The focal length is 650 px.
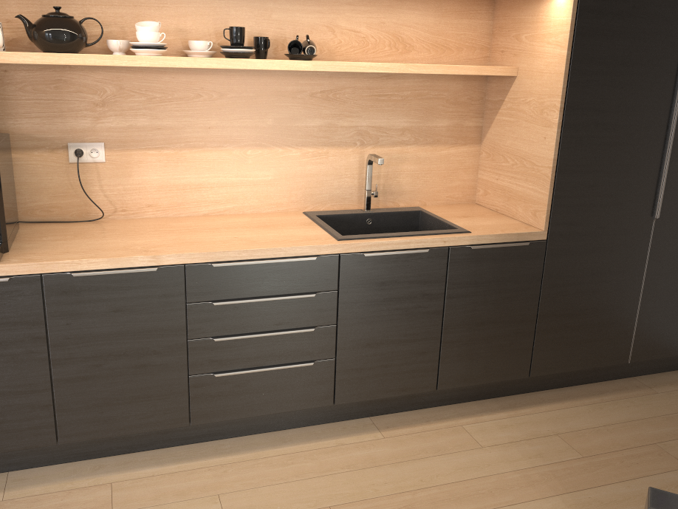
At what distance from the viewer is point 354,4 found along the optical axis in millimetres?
2987

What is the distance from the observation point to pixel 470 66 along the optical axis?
2989 mm

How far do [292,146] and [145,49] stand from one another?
0.82 metres

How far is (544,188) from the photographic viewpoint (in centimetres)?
295

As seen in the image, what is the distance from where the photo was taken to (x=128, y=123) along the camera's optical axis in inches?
110

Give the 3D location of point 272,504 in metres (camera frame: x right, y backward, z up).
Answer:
(-0.24, -2.39, -0.91)

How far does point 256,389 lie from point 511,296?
123 cm

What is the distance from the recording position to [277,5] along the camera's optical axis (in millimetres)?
2876

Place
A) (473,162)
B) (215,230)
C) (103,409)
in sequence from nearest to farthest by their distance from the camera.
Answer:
(103,409), (215,230), (473,162)

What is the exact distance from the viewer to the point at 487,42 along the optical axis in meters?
3.26

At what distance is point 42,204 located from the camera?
2.78m

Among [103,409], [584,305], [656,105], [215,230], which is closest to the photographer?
[103,409]

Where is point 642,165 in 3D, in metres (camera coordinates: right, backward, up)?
(1.40, -3.05, 0.41)

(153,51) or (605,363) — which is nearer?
(153,51)

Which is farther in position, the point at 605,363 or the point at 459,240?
the point at 605,363

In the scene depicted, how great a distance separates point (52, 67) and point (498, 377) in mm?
2397

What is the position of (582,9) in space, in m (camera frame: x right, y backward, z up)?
(1.00, -2.72, 1.01)

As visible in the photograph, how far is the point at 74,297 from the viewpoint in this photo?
236cm

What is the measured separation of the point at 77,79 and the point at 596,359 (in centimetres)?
275

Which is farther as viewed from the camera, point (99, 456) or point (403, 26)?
point (403, 26)

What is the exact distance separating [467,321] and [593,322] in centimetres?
71

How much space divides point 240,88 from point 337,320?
1.12 m

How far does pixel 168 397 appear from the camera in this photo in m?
2.59
